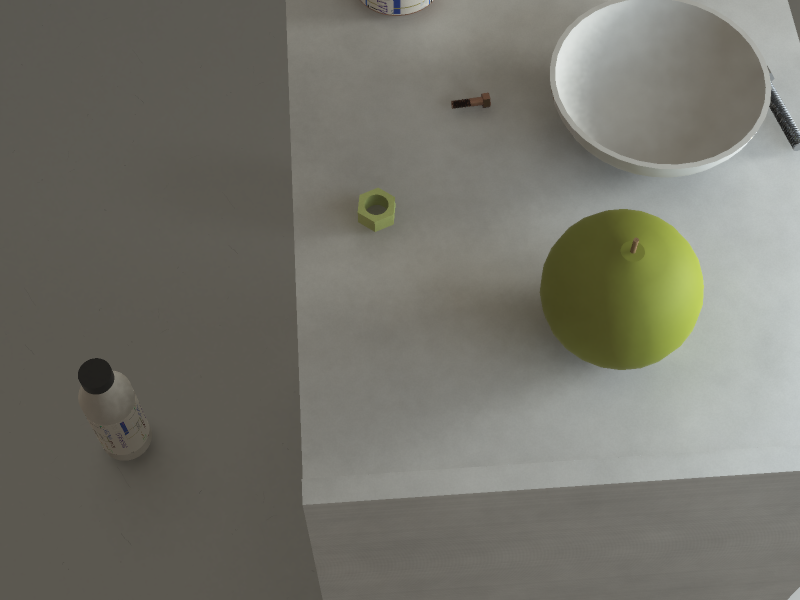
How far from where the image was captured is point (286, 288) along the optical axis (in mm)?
1337

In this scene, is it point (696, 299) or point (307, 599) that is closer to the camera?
point (696, 299)

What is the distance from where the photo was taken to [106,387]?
1.127 m

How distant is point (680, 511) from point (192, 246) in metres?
0.815

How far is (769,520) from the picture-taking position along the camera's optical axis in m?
0.678

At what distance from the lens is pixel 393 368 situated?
2.102 ft

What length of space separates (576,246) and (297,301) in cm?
15.2

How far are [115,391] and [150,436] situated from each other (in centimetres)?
11.9

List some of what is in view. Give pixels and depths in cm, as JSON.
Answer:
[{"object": "bowl", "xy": [659, 86], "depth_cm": 72.1}]

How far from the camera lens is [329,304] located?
658 mm

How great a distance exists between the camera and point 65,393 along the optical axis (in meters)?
1.279

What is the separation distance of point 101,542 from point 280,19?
66.2cm

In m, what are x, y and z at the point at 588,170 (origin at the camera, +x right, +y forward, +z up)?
(0.104, 0.698, 0.072)

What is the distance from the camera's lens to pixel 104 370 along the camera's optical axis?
44.38 inches

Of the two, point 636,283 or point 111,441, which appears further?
point 111,441

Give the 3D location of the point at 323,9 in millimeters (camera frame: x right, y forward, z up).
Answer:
(-46, 755, 174)

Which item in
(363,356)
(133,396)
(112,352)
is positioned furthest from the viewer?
(112,352)

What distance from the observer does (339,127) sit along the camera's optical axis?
71.3 cm
